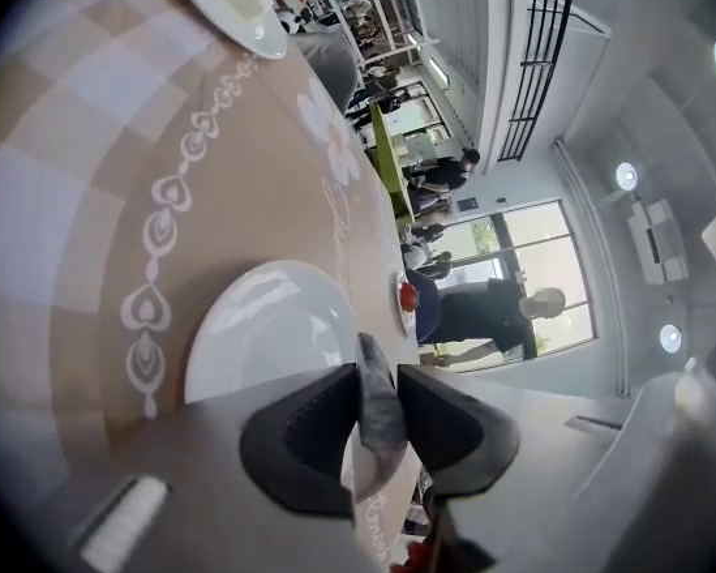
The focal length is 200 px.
How far does the spot at pixel (334, 141) lie from the point of view of this shot? (in m) Digits only.
0.24
Quick one: depth of the spot at pixel (260, 343)? (in m) Digits only.
0.09
Distance of the spot at pixel (472, 227) relative to the spot at pixel (521, 381)? (in m) Digits only.
3.37
how far away is the spot at pixel (449, 247) from the spot at pixel (258, 226)
(in m) Digits only.
4.34
Would you say the spot at pixel (258, 226) or the spot at pixel (449, 247) is farther from the camera?
spot at pixel (449, 247)
